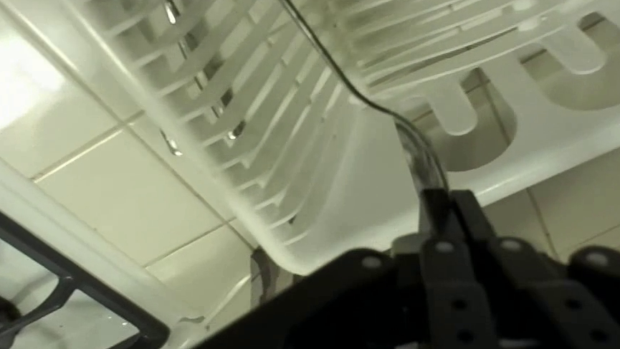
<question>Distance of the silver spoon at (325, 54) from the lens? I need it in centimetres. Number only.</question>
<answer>31.0</answer>
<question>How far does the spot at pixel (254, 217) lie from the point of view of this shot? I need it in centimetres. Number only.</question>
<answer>27.5</answer>
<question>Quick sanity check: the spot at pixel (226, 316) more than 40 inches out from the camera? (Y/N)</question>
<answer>N.</answer>
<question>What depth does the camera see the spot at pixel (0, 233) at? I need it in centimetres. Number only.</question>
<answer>41.6</answer>
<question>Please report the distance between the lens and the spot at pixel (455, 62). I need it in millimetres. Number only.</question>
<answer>323</answer>
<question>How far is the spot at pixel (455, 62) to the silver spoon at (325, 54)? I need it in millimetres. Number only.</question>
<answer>84</answer>
